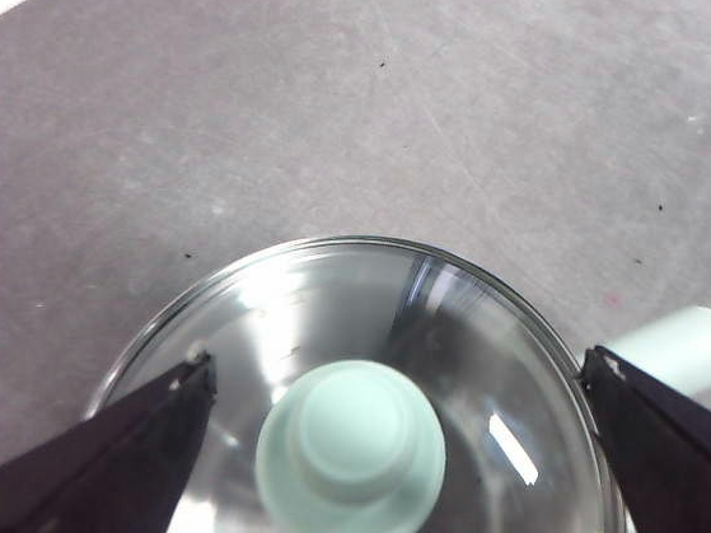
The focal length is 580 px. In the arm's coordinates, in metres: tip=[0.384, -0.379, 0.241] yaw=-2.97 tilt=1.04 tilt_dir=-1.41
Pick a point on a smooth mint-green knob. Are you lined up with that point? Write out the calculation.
Smooth mint-green knob: pixel (350, 450)
Going straight down, the gripper lands at: (405, 409)
Gap right in the image ≈ -0.013 m
Gap up in the image ≈ -0.010 m
Image right, in the arm's axes = (cos(yaw), sin(yaw)) = (cos(-2.97), sin(-2.97)) = (-0.985, -0.171)
Image up, in the arm's axes = (-sin(yaw), cos(yaw)) = (0.171, -0.985)
Move = gap right · image right + gap up · image up = -0.013 · (-0.985, -0.171) + (-0.010) · (0.171, -0.985) = (0.011, 0.012) m
Goal = tip + move = (0.384, -0.379) + (0.011, 0.012) = (0.395, -0.367) m
Length of the move = √(0.011² + 0.012²) = 0.016 m
Lined up (within 0.02 m)? 0.016 < 0.02, so yes
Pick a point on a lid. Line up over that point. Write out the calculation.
Lid: pixel (305, 304)
Going straight down, the gripper lands at: (405, 409)
Gap right in the image ≈ -0.034 m
Gap up in the image ≈ 0.052 m
Image right, in the arm's axes = (cos(yaw), sin(yaw)) = (cos(-2.97), sin(-2.97)) = (-0.985, -0.171)
Image up, in the arm's axes = (-sin(yaw), cos(yaw)) = (0.171, -0.985)
Move = gap right · image right + gap up · image up = -0.034 · (-0.985, -0.171) + 0.052 · (0.171, -0.985) = (0.042, -0.045) m
Goal = tip + move = (0.384, -0.379) + (0.042, -0.045) = (0.426, -0.424) m
Length of the move = √(0.042² + (-0.045)²) = 0.062 m
Lined up before the move (within 0.02 m)? 0.062 ≥ 0.02, so no
